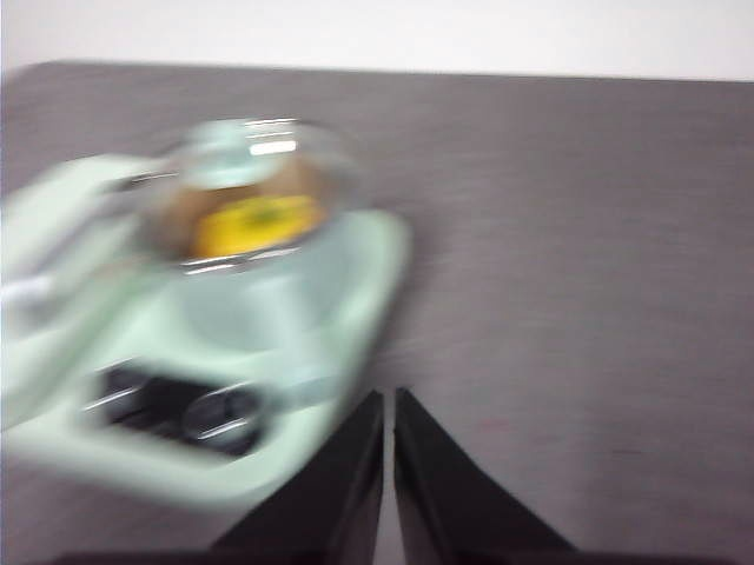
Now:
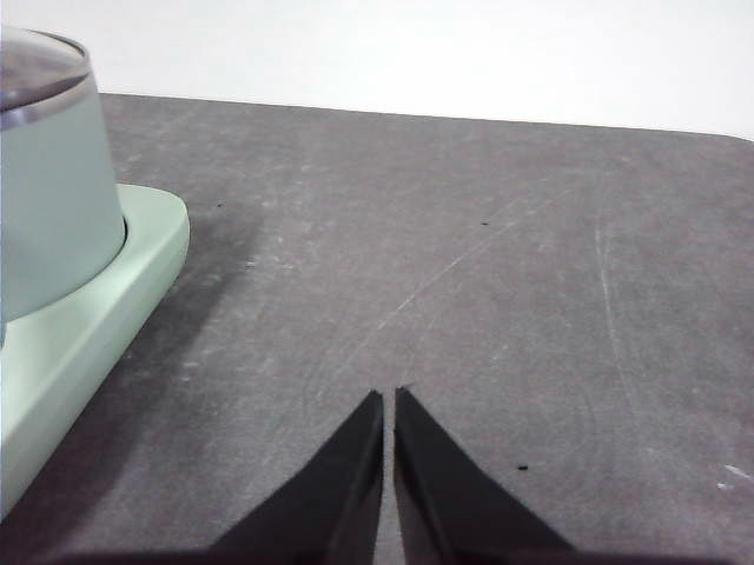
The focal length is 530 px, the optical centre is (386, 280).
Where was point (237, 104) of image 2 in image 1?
[428, 73]
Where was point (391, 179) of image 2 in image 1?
[565, 169]
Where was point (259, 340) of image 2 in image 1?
[451, 333]
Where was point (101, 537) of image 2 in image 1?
hidden
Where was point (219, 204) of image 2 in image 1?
[418, 198]
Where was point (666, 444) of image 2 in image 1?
out of view
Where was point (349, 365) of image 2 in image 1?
[515, 361]
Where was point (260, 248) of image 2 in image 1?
[450, 246]
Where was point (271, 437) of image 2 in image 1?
[460, 411]
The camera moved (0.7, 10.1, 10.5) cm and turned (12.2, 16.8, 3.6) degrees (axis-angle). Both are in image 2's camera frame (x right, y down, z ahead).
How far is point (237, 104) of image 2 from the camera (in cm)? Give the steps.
Same point in image 1: (428, 73)
Lens distortion: small
Without the rotation = (428, 73) rotated by (-12.2, -16.8, -3.6) degrees = (263, 195)
Parallax in y = 195 − 104 = 91 px
Pixels from centre = 195 − 280 = -85 px
Depth = (focal length × move down − pixels from centre × move ahead) ÷ parallax = (530 × 10.1 − (-85) × 10.5) ÷ 91 = (5353 − (-892.5)) ÷ 91 = 6245.5 ÷ 91 = 68.6 cm
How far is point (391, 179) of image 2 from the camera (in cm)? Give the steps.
Same point in image 1: (565, 169)
Lens distortion: small
Without the rotation = (565, 169) rotated by (-12.2, -16.8, -3.6) degrees = (398, 281)
Parallax in y = 281 − 179 = 102 px
Pixels from centre = 281 − 280 = 1 px
Depth = (focal length × move down − pixels from centre × move ahead) ÷ parallax = (530 × 10.1 − 1 × 10.5) ÷ 102 = (5353 − 10.5) ÷ 102 = 5342.5 ÷ 102 = 52.4 cm
